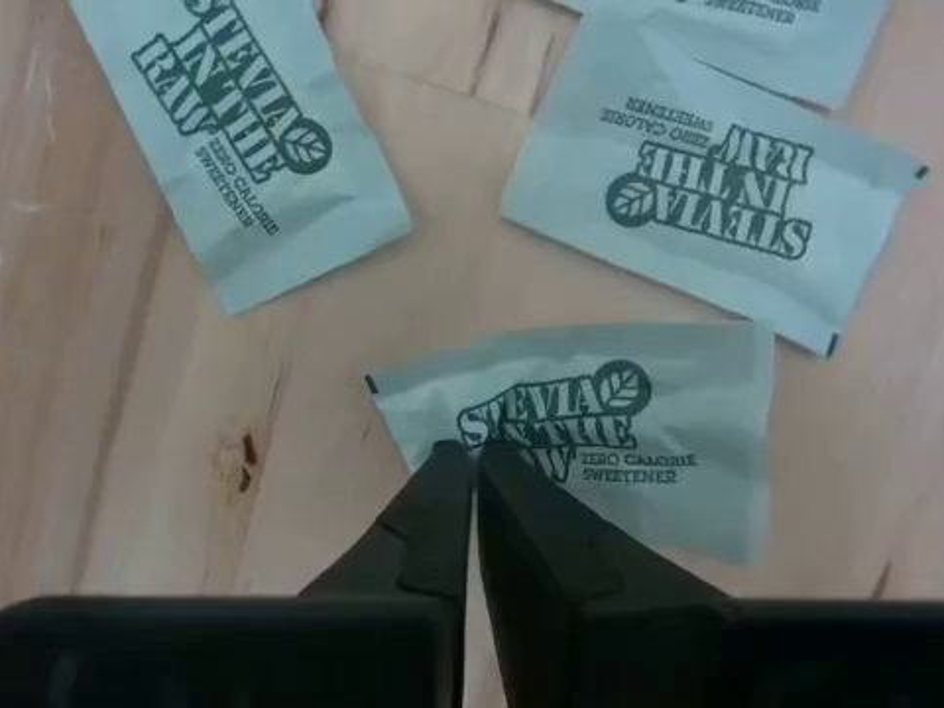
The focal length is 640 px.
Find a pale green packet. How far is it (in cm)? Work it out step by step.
Location: (256, 138)
Opposite edges: (150, 161), (335, 71)
Span in pixels = √((335 − 150)² + (161 − 71)²) = 206 px
True span ≈ 3.1 cm
Distance from the camera = focal length × true span ÷ span in pixels = 640 × 3.1 ÷ 206 = 9.6 cm
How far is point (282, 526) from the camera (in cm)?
10.7
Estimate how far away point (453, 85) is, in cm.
9.4
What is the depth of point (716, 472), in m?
0.102
